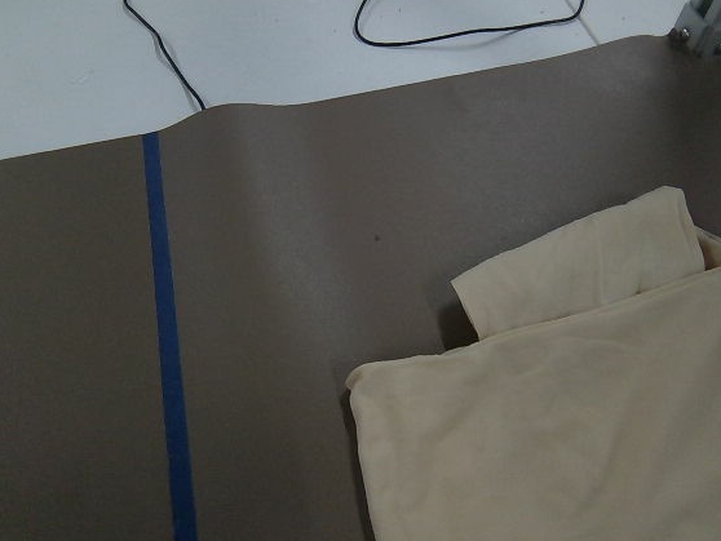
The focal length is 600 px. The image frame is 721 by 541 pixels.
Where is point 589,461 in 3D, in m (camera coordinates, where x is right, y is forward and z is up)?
(0.104, 0.274, -0.087)

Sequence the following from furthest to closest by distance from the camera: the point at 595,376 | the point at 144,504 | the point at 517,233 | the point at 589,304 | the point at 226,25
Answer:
the point at 226,25 > the point at 517,233 > the point at 589,304 > the point at 595,376 > the point at 144,504

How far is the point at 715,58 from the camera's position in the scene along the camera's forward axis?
16.28 inches

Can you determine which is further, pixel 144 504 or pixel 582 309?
pixel 582 309

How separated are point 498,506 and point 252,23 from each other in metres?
0.52

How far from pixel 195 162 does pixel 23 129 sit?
0.26 metres

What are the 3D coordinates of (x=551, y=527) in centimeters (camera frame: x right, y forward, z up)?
(8.2, 25.9, -11.0)

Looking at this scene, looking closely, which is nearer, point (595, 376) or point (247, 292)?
point (595, 376)

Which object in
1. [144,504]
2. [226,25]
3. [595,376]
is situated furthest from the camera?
[226,25]

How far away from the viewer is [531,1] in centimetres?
62.1

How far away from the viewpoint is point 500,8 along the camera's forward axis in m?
0.61

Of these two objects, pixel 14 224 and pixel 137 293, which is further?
pixel 14 224

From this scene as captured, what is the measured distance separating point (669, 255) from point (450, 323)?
129mm

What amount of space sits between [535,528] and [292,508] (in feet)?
0.35

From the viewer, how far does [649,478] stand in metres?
0.27

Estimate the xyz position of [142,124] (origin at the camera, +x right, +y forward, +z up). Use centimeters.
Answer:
(-19.5, 53.4, 13.1)

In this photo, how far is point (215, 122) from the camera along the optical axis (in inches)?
15.25

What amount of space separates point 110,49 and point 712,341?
57.0 cm

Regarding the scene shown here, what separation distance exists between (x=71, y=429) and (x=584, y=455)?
24.0cm

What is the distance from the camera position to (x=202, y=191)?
0.36 metres

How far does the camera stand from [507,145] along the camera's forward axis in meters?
0.38

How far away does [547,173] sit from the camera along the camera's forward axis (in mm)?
365

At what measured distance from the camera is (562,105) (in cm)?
39.4
